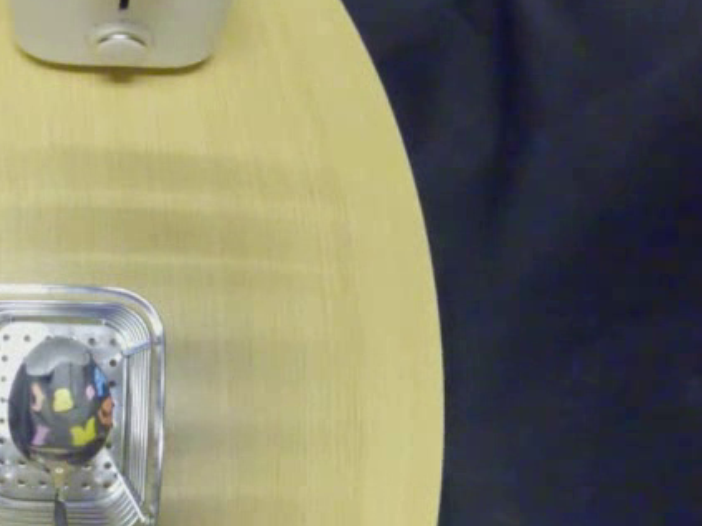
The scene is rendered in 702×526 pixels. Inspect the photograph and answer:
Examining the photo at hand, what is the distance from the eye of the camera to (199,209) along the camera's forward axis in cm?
30.2

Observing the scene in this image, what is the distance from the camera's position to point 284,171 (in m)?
0.341

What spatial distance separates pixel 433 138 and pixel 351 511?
485mm

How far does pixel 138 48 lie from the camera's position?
0.270 metres

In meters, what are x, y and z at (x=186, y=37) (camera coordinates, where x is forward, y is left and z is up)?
(0.284, 0.076, 0.156)

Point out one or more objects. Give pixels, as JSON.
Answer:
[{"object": "spoon", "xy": [60, 409]}]

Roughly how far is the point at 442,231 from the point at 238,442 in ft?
1.273

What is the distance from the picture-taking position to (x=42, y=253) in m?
0.247

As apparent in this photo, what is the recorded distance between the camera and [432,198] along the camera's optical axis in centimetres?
59.4

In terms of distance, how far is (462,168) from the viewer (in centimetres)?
62.9

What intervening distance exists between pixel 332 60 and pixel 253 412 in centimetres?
30.8

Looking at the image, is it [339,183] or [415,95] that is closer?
[339,183]

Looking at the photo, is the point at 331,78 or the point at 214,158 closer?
the point at 214,158

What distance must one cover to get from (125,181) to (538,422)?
489mm

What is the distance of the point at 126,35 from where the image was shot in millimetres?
260

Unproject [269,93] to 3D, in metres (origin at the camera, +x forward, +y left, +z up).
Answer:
(0.360, 0.044, 0.135)

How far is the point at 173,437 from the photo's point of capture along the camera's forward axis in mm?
246

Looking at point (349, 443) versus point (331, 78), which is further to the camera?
point (331, 78)
